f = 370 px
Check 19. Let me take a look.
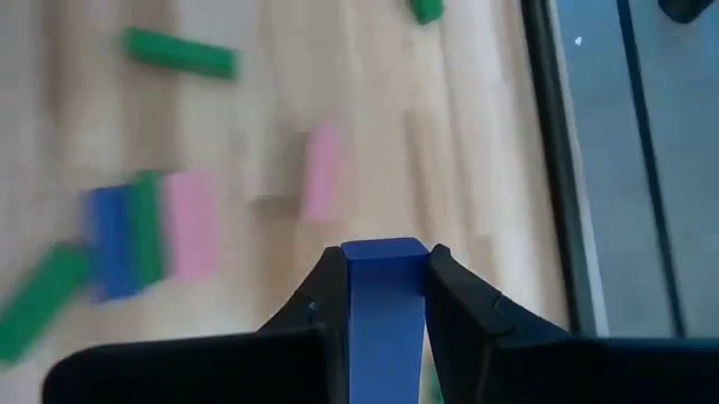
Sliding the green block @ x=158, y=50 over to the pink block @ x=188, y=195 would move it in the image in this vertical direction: down.
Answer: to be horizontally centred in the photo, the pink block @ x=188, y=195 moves right.
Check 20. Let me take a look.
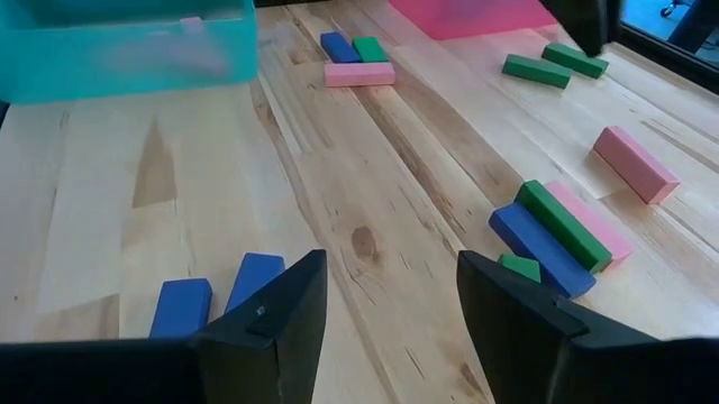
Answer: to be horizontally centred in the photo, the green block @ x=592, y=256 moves left.
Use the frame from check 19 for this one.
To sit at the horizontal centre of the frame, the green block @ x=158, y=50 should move right.
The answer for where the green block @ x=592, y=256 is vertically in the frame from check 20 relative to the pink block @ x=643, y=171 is down.
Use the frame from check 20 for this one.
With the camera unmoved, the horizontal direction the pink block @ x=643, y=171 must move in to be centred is left.
